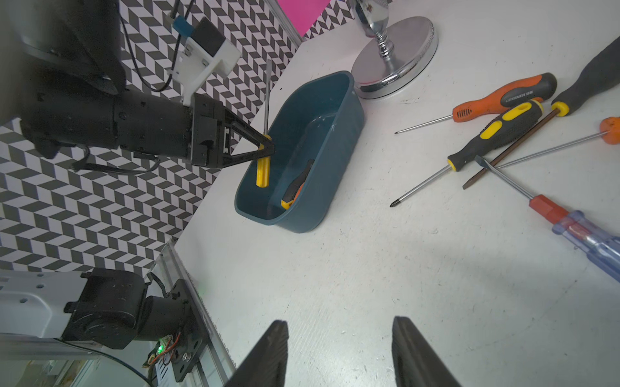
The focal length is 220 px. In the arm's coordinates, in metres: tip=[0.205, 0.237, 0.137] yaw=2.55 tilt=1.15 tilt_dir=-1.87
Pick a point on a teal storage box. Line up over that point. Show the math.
Teal storage box: at (317, 125)
Spot straight below the gripper: (408, 342)
Gap right in the image ~ -0.097 m
Gap up in the image ~ 0.326 m
Image right, in the arm's axes = (cos(yaw), sin(yaw)) = (cos(2.55), sin(2.55)) = (-0.830, 0.558)
Image up, in the arm's axes = (-sin(yaw), cos(yaw)) = (-0.558, -0.830)
Move = gap right * image right + gap up * image up = -0.097 * (-0.830, 0.558) + 0.326 * (-0.558, -0.830) = (-0.101, -0.325) m
Goal = tip + move = (0.205, 0.237) + (-0.101, -0.325) = (0.104, -0.088) m
Length of the move = sqrt((-0.101)**2 + (-0.325)**2) = 0.340 m
Already lined up (within 0.02 m)? 0.340 >= 0.02, so no
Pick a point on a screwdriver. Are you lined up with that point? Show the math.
Screwdriver: at (534, 87)
Spot straight below the gripper: (408, 342)
Gap right in the image ~ 0.156 m
Gap up in the image ~ 0.177 m
Image right, in the arm's axes = (cos(yaw), sin(yaw)) = (cos(2.55), sin(2.55)) = (-0.830, 0.558)
Image up, in the arm's axes = (-sin(yaw), cos(yaw)) = (-0.558, -0.830)
Move = gap right * image right + gap up * image up = 0.156 * (-0.830, 0.558) + 0.177 * (-0.558, -0.830) = (-0.228, -0.060) m
Goal = tip + move = (0.205, 0.237) + (-0.228, -0.060) = (-0.023, 0.177) m
Length of the move = sqrt((-0.228)**2 + (-0.060)**2) = 0.236 m
Lined up (within 0.02 m)? 0.236 >= 0.02, so no
